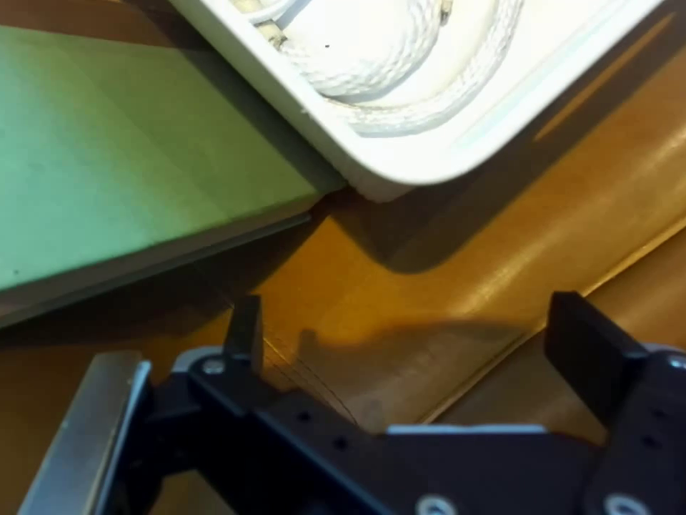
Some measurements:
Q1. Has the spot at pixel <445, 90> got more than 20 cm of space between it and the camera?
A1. yep

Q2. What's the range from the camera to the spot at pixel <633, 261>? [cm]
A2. 28.9 cm

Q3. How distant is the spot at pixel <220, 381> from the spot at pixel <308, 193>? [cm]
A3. 15.7 cm

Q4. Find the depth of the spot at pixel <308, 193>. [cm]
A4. 25.4 cm

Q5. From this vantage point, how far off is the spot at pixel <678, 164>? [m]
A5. 0.289 m

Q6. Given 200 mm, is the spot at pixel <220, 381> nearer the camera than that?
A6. yep

